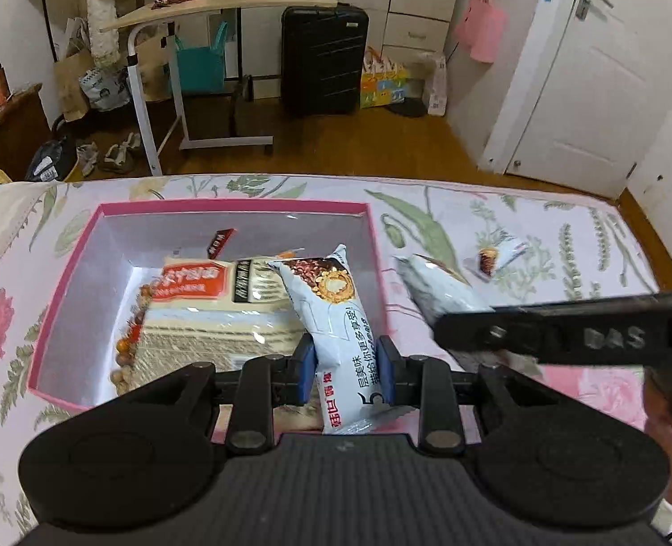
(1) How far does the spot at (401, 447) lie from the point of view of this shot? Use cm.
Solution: 6
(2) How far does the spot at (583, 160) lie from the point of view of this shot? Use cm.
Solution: 122
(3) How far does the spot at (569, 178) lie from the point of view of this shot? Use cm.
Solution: 132
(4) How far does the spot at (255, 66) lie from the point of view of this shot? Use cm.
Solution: 137
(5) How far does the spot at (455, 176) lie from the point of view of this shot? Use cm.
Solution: 129
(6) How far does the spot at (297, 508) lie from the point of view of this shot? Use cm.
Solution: 4
